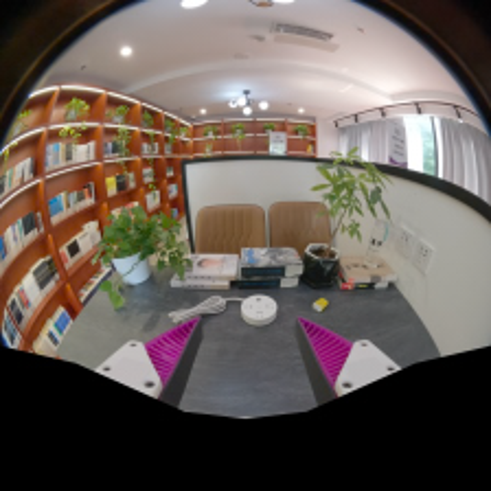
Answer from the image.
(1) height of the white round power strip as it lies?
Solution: 1.3 inches
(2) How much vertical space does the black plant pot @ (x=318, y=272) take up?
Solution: 4.2 inches
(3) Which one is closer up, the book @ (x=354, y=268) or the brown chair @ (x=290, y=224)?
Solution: the book
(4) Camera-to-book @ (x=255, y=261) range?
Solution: 24.8 inches
